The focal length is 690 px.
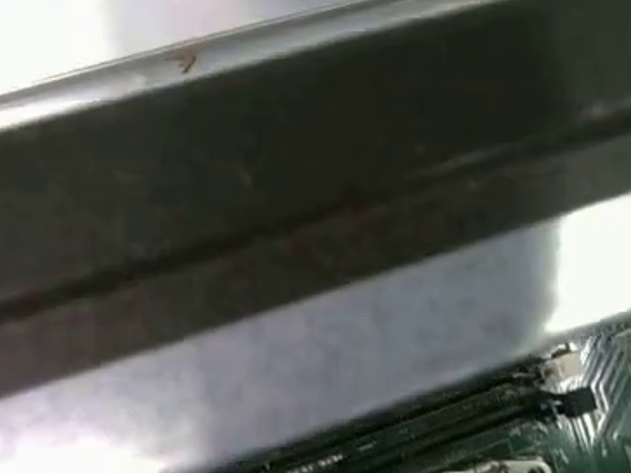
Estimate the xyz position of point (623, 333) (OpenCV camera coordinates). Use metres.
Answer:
(0.089, 0.028, 0.189)

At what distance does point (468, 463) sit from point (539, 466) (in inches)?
0.82

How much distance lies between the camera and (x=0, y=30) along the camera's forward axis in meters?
0.212

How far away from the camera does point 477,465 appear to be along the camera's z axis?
0.590 feet

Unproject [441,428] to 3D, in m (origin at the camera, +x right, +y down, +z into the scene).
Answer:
(0.034, 0.052, 0.181)

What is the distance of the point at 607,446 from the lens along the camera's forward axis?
184 millimetres

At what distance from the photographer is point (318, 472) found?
0.179 m

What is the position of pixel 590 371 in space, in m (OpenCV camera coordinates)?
(0.078, 0.039, 0.187)

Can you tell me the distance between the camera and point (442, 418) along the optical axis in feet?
0.593

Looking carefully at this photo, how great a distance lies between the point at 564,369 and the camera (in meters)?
0.169

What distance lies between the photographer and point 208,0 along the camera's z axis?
21.7 centimetres

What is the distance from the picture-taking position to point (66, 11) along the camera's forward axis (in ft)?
0.703

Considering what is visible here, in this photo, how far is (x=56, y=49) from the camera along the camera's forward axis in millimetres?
212
